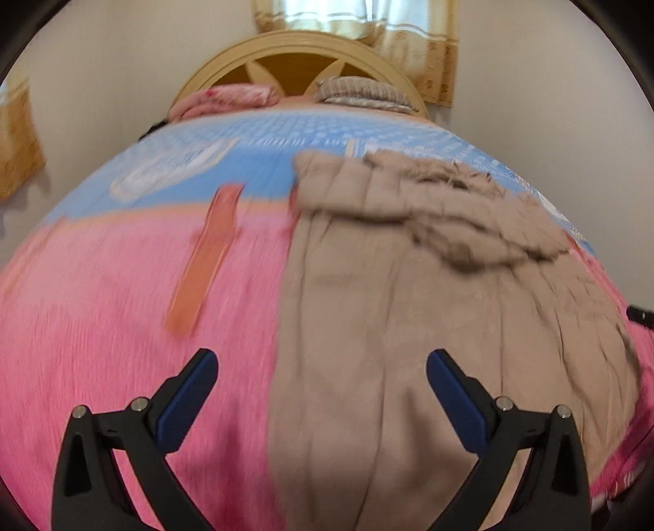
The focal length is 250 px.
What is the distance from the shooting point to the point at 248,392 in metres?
0.137

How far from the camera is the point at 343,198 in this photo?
0.246m

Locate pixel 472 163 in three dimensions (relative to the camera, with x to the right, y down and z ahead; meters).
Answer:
(0.426, -0.321, 0.555)

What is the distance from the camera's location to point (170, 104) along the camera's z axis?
4.213 ft

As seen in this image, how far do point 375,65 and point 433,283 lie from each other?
179.5cm

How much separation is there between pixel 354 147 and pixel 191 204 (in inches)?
14.95

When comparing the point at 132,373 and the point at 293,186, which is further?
the point at 293,186

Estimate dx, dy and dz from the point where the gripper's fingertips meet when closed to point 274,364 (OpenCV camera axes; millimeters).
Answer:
(-29, 21, 23)

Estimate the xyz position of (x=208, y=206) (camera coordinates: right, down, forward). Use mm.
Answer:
(-146, -93, 295)

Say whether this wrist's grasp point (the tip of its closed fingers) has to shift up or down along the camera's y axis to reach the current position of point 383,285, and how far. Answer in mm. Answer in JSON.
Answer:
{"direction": "up", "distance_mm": 30}

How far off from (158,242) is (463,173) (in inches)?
19.49

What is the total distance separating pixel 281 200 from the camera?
30.4cm

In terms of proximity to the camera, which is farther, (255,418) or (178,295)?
(178,295)

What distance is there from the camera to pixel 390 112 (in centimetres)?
111.6

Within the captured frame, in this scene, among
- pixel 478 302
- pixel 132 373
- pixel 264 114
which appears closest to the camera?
pixel 132 373

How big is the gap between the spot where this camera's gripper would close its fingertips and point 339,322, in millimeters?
24

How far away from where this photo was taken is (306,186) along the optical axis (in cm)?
24.9

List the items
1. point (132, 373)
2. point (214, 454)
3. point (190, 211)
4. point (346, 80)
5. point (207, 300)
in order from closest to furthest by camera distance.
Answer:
point (214, 454), point (132, 373), point (207, 300), point (190, 211), point (346, 80)

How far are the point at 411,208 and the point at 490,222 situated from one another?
0.113m

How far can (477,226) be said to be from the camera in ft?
0.758

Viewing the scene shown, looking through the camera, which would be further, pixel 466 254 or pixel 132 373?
pixel 466 254

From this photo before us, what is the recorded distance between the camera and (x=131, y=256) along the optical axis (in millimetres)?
222

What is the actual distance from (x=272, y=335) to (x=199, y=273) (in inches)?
3.75

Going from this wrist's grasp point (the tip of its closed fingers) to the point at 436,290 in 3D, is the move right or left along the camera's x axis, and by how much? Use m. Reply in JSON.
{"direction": "right", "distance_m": 0.083}

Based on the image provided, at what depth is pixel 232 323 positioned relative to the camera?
0.170 metres

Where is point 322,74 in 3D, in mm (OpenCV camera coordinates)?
(14, -1359, 1268)

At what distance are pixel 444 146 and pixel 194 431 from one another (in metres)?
0.890
